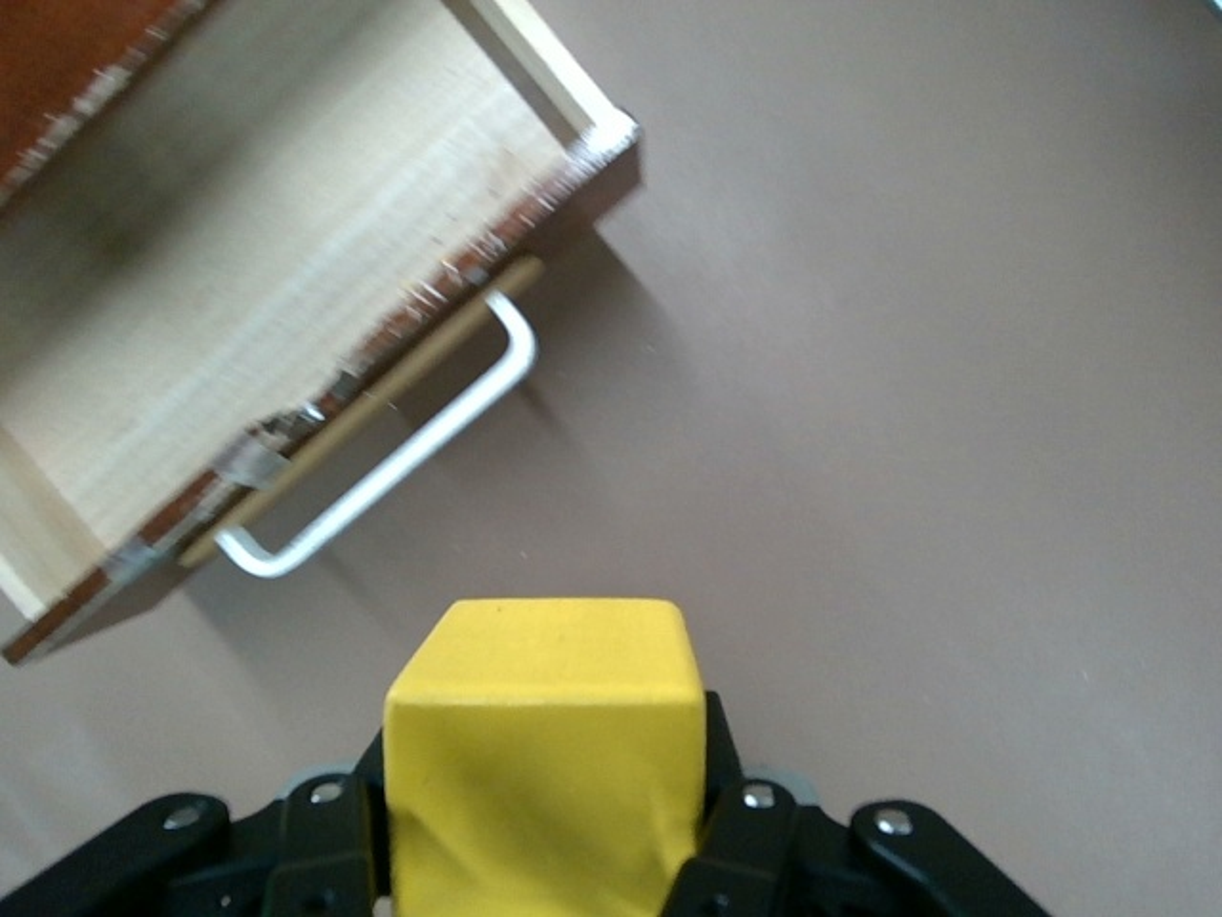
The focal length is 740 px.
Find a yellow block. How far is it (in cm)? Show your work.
Pixel: (545, 736)
Edges: (386, 758), (703, 758)
Span in pixels = 703 - 386 = 317 px
Physical span ≈ 4.8 cm
Distance = focal length * physical span / span in pixels = 740 * 4.8 / 317 = 11.2 cm
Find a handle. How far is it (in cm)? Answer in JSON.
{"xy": [264, 564], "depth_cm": 32.4}
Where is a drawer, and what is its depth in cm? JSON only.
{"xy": [329, 190], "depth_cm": 33.9}
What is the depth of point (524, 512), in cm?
46.7
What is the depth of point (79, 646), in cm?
49.6
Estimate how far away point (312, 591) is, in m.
0.481
